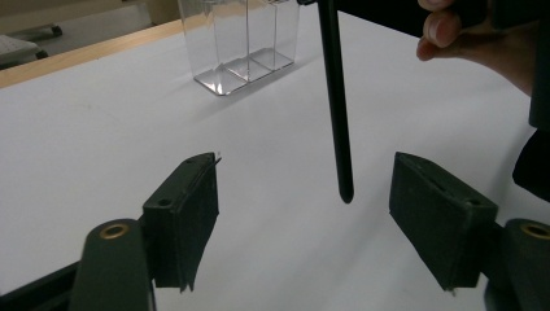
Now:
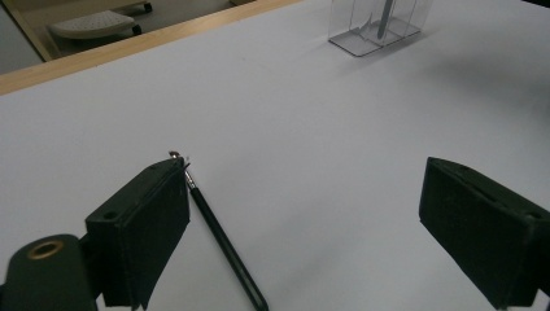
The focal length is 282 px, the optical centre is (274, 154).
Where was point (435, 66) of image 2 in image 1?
[301, 101]
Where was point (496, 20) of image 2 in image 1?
[367, 47]
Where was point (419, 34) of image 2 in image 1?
[292, 65]
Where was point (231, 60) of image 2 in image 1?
[74, 109]
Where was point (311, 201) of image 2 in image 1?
hidden
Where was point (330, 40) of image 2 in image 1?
[195, 79]
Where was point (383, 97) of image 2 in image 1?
[238, 144]
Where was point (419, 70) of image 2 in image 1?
[284, 107]
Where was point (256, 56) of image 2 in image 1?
[106, 102]
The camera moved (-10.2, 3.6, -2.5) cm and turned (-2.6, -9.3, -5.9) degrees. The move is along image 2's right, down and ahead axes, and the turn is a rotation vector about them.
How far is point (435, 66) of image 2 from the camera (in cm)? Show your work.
Match in image 1: (301, 101)
Lens distortion: small
Without the rotation = (301, 101) rotated by (2.6, 9.3, 5.9) degrees = (355, 91)
Shift in x = 355 − 435 = -80 px
Pixels from centre = 355 − 274 = 81 px
Depth = (focal length × move right − pixels from centre × move ahead) ÷ shift = (282 × (-10.2) − 81 × (-2.5)) ÷ (-80) = (-2876.4 − (-202.5)) ÷ (-80) = -2673.9 ÷ (-80) = 33.4 cm
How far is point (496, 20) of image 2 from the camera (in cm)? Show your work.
Match in image 1: (367, 47)
Lens distortion: small
Without the rotation = (367, 47) rotated by (2.6, 9.3, 5.9) degrees = (436, 37)
Shift in x = 436 − 496 = -60 px
Pixels from centre = 436 − 274 = 162 px
Depth = (focal length × move right − pixels from centre × move ahead) ÷ shift = (282 × (-10.2) − 162 × (-2.5)) ÷ (-60) = (-2876.4 − (-405)) ÷ (-60) = -2471.4 ÷ (-60) = 41.2 cm
